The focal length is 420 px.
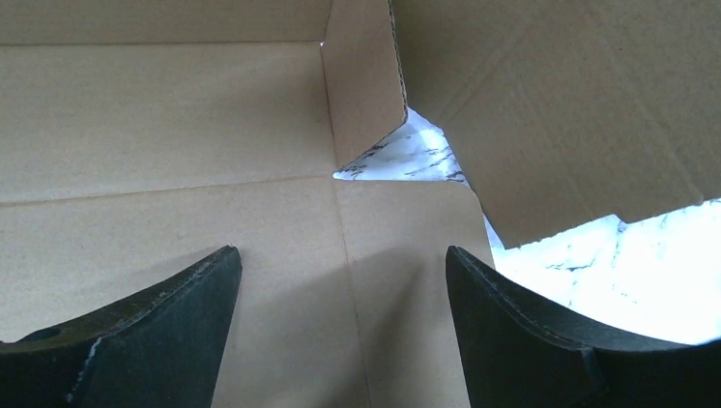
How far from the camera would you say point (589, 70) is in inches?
4.29

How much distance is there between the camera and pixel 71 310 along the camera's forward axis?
137 millimetres

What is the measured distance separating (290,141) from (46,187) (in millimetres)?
87

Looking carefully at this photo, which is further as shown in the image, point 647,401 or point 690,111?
point 690,111

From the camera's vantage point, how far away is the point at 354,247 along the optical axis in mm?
167

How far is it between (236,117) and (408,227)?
0.273ft

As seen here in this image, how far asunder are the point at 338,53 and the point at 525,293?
11.3cm

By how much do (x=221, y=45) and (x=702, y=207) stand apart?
0.837 ft

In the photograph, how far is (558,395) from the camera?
2.64 inches

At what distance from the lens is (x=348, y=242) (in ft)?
0.546

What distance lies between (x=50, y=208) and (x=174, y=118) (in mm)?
52

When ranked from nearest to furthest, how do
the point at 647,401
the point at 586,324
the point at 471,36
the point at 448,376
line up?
the point at 647,401 < the point at 586,324 < the point at 471,36 < the point at 448,376

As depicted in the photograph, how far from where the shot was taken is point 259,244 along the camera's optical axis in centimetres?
15.7

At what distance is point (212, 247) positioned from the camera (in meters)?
0.153

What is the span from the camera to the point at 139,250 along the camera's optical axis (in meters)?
0.146

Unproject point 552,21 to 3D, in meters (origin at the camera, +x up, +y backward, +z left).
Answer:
(0.049, -0.112, -0.052)

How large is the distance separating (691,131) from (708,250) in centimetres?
16.6

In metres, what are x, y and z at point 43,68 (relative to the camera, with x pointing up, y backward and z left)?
(0.050, -0.154, 0.117)

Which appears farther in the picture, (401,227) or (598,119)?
(401,227)

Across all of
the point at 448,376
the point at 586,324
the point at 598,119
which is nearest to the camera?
the point at 586,324

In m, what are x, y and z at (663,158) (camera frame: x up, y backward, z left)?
(0.011, -0.102, -0.075)

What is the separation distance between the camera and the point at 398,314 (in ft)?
0.537

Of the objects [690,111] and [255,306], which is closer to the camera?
[690,111]
